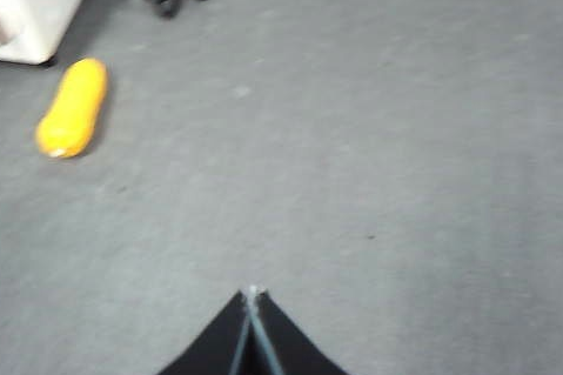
Q1. How wide does the hand have to open to take the small yellow fruit at column 64, row 132? Give it in centimeters. Just the number.
A1. 4.5

Q2. At what distance from the camera does the small yellow fruit at column 64, row 132 appear? Give it in centimeters. Just the number.
A2. 51.8

